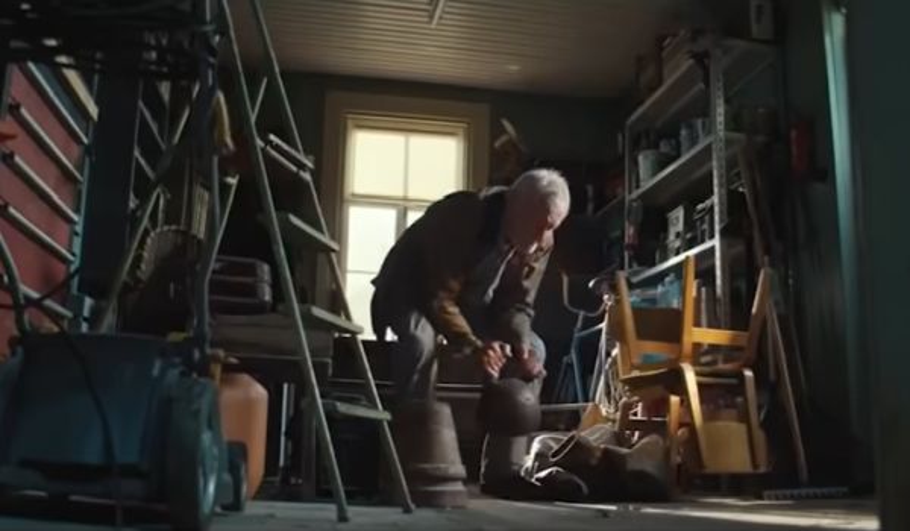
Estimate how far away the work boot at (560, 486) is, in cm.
322.7
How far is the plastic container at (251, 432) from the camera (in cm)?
249.4
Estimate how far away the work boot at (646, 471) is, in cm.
330.7
